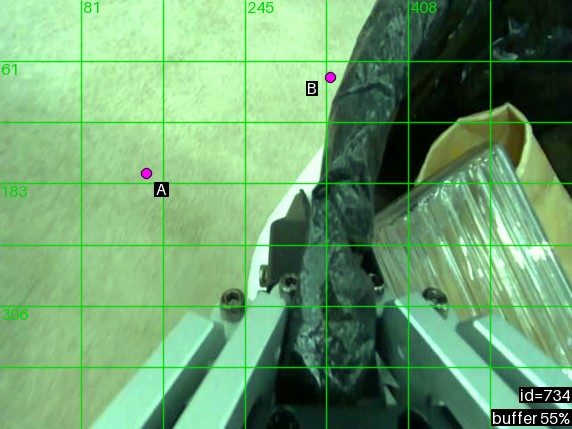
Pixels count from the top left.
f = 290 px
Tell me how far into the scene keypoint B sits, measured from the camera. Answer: 74.1cm
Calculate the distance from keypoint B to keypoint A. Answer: 47.5cm
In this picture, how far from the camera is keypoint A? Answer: 51.1cm
